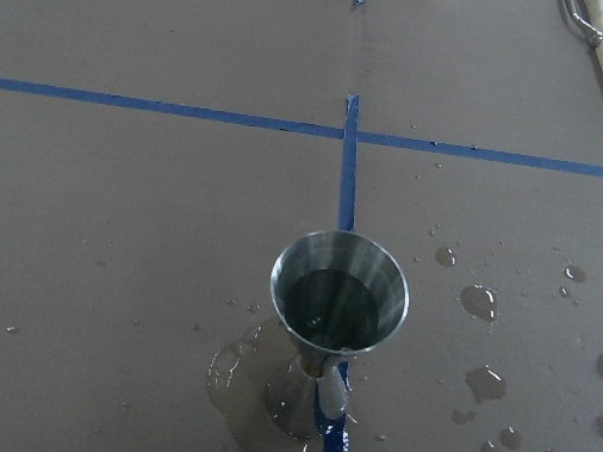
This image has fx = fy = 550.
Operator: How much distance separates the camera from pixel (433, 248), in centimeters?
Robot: That's 34.3 centimeters.
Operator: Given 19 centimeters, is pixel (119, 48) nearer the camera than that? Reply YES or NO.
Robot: NO
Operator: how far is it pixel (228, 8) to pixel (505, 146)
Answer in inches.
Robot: It's about 9.8 inches.
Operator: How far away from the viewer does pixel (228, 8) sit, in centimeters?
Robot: I'd estimate 45.9 centimeters.
